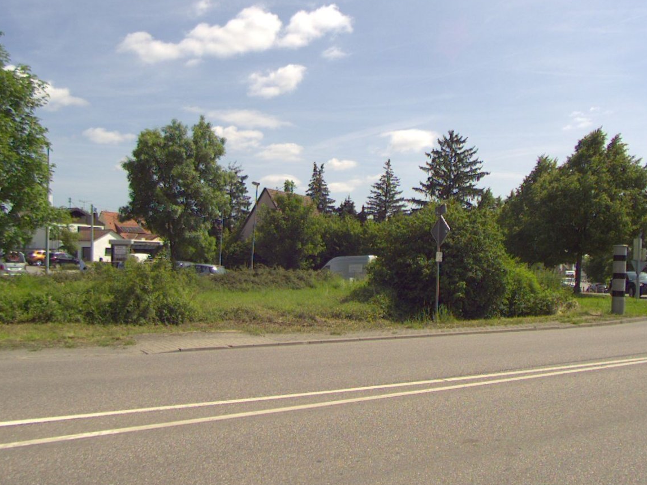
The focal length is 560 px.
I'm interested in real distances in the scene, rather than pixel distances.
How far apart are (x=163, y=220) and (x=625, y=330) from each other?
64.1ft

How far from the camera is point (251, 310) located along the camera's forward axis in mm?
17236

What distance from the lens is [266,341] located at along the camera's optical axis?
34.6ft

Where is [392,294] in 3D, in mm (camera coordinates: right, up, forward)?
(2700, -1990, 22220)

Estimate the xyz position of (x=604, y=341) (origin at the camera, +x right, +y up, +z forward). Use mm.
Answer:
(5910, -2027, 12083)

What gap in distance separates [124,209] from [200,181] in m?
4.02

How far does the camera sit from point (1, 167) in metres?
20.1

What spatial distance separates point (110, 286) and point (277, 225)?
2523cm

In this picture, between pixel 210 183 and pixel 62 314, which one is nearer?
pixel 62 314

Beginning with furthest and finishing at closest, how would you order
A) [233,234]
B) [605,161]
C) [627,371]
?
[233,234] > [605,161] > [627,371]

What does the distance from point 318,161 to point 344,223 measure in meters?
24.2

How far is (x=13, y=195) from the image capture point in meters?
19.3

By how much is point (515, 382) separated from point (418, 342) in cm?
399

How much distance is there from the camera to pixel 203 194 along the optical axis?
25873 mm

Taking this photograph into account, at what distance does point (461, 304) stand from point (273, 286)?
10787 mm

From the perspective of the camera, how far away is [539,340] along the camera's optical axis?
12075mm

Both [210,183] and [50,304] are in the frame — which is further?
[210,183]

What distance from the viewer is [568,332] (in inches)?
540

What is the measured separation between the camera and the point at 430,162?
234 feet

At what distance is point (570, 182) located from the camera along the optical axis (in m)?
33.8

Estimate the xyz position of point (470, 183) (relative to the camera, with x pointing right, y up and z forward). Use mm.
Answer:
(17683, 6773, 68981)

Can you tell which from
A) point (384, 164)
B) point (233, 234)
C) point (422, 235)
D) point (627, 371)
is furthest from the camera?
point (384, 164)
